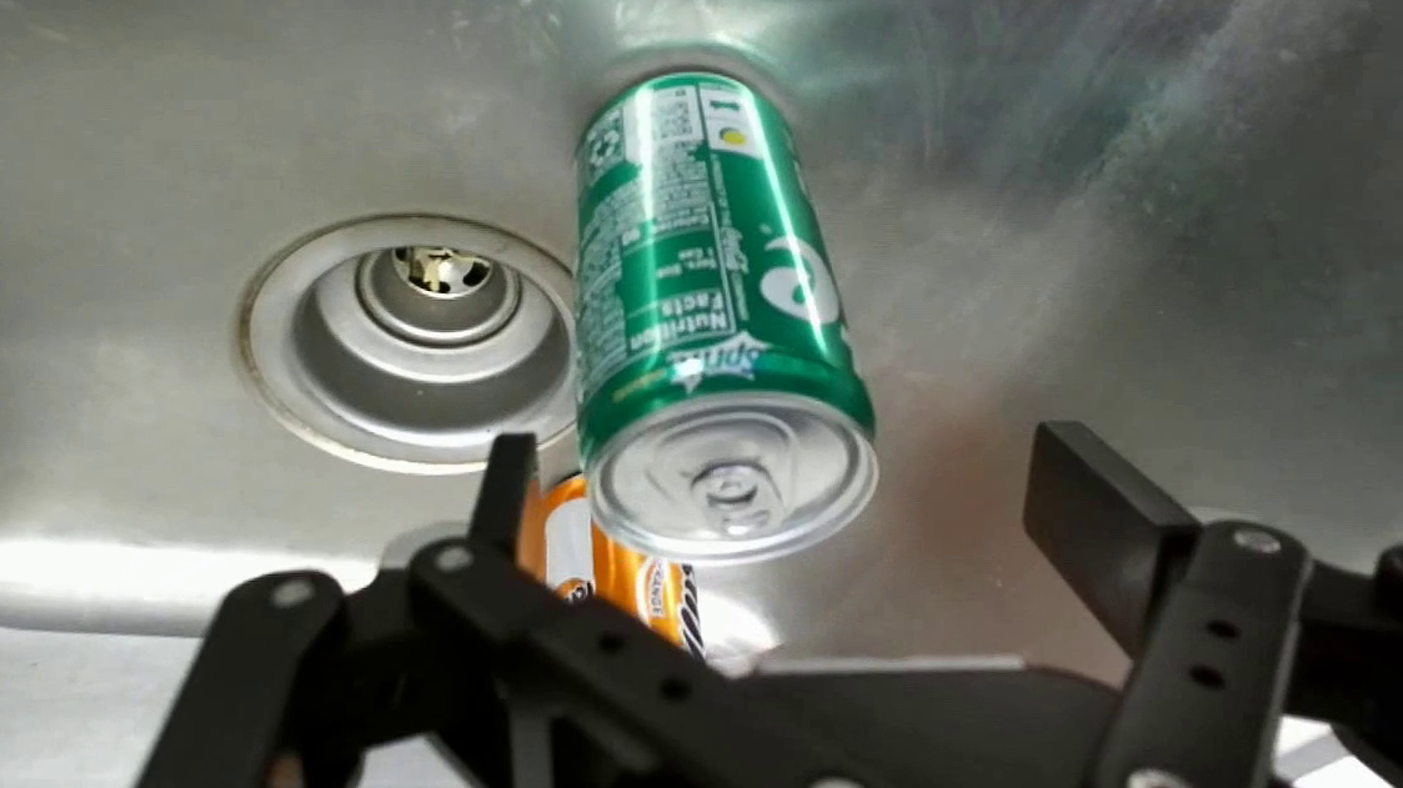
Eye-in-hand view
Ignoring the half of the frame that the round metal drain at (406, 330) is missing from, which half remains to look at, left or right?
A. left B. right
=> A
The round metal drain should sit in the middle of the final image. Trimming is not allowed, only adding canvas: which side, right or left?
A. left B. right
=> A
